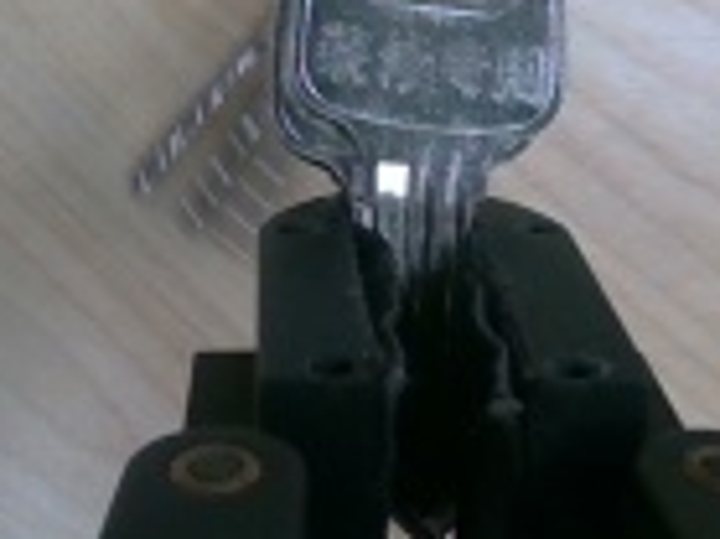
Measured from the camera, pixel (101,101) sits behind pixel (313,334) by five centimetres.
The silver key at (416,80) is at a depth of ten centimetres.
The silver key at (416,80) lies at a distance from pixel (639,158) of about six centimetres.
